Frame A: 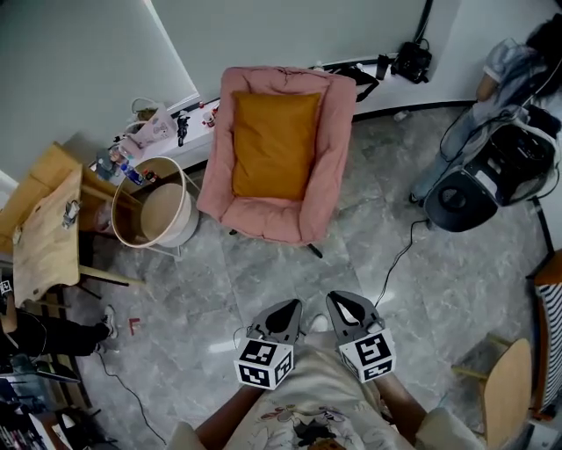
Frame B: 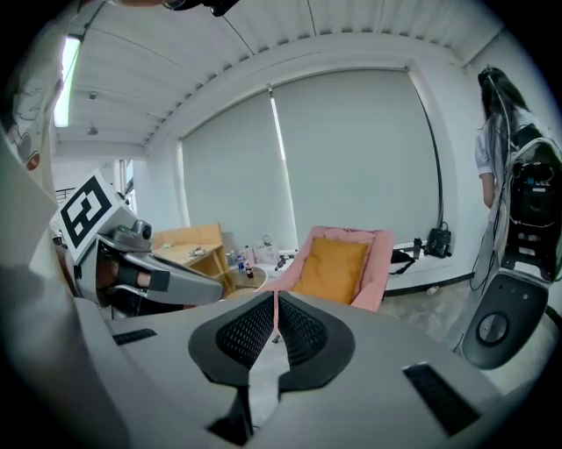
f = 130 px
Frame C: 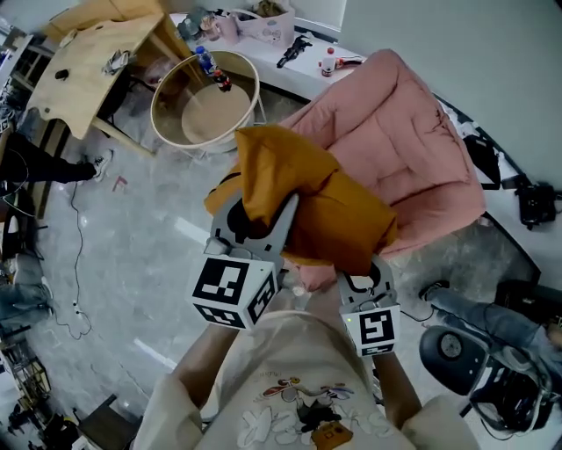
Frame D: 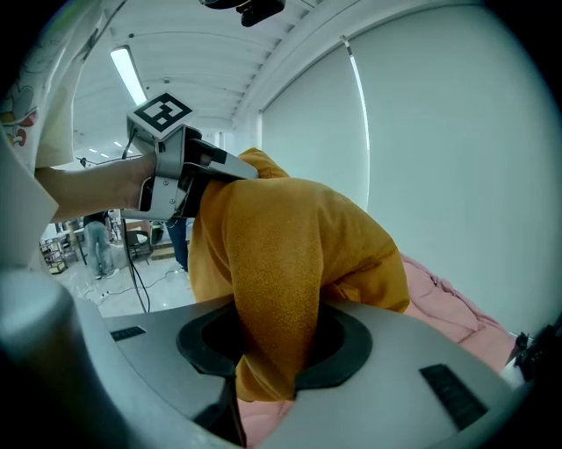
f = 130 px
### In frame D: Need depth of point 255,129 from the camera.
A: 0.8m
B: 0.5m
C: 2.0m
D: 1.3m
C: 2.0m

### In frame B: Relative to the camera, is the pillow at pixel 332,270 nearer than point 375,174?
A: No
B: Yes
B: Yes

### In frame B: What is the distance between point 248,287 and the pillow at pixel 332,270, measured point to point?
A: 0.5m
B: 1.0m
B: 1.0m

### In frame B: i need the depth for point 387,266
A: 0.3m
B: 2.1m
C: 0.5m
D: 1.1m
C: 0.5m

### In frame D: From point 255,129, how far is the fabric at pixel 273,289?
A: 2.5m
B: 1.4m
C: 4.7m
A: 2.5m

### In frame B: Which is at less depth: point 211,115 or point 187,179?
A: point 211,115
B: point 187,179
A: point 211,115

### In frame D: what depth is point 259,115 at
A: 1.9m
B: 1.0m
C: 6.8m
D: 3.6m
A: 1.9m

